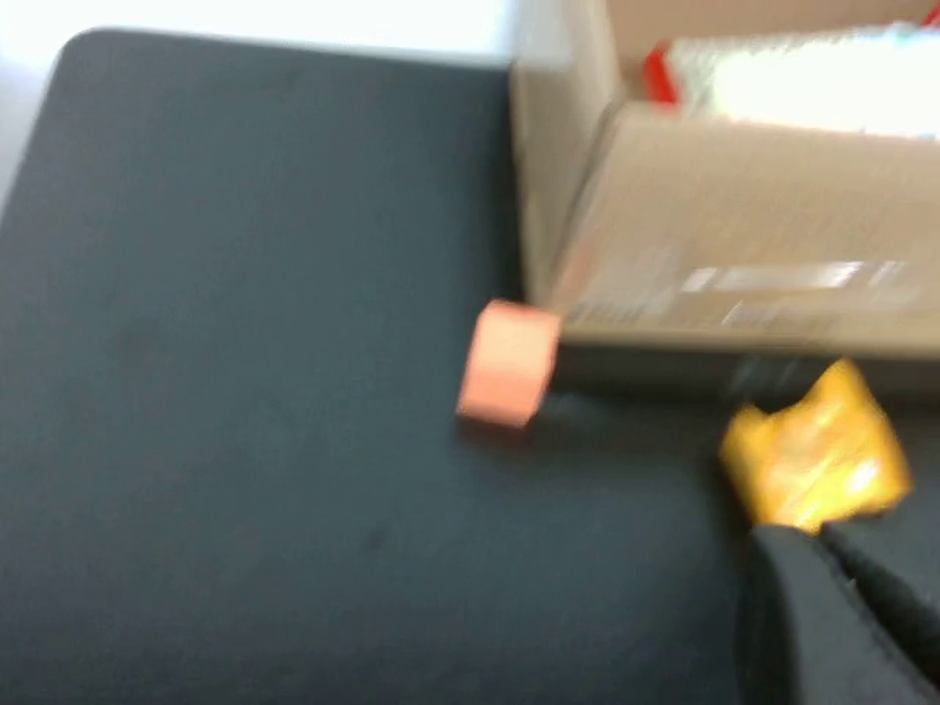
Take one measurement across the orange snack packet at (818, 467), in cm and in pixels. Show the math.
True span ≈ 5.8 cm
Edges: (790, 408), (843, 518)
Span in the image = √((843 − 790)² + (518 − 408)²) = 122 px
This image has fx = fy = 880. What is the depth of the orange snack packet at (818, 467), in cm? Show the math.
Distance from the camera = focal length × true span / span in the image = 880 × 5.8 / 122 = 41.8 cm
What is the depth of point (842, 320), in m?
0.474
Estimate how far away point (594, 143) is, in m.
0.367
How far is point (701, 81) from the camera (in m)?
0.515
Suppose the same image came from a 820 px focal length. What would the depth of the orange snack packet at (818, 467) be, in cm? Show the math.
Distance from the camera = focal length × true span / span in the image = 820 × 5.8 / 122 = 39.0 cm
